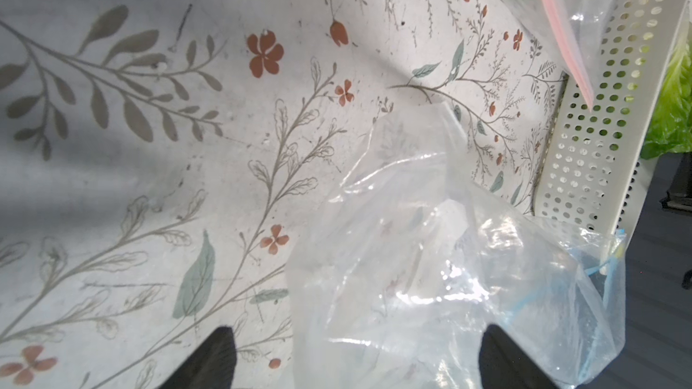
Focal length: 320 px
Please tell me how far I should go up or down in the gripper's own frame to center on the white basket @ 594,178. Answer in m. 0.077 m down.
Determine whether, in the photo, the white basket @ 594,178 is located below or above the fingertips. Above.
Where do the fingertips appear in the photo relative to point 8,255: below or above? Below.
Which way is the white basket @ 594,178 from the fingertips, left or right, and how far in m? 0.250 m to the right.
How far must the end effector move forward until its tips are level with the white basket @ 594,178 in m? 0.228 m.
